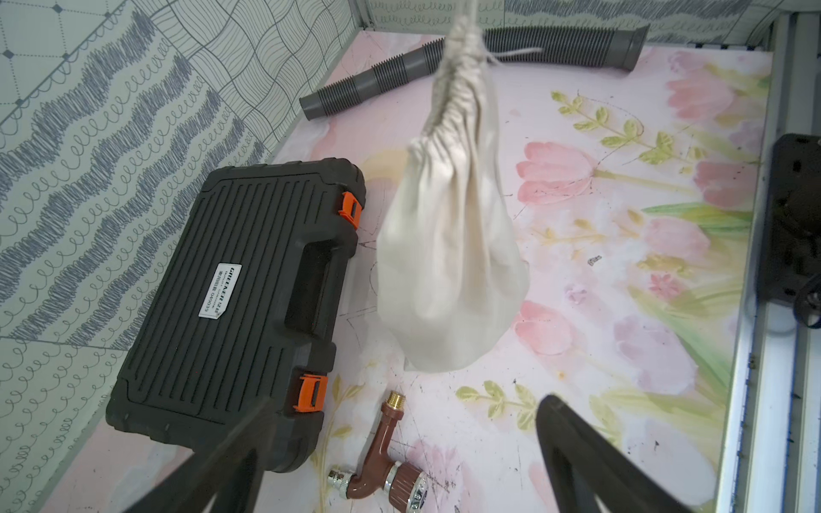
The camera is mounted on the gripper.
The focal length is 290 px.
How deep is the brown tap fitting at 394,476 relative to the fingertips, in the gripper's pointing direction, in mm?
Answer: 100
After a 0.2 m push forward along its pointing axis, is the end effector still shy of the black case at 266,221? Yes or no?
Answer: Yes.
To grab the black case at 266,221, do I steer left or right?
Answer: left
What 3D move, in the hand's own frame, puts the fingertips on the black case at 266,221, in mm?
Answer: 196 to the left, 63 down, 320 forward
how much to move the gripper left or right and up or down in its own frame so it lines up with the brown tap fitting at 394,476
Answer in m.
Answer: 0.010 to the left, 0.234 down
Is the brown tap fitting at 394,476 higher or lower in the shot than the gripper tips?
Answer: Lower.
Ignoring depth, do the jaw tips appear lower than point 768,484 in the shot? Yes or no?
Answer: No.
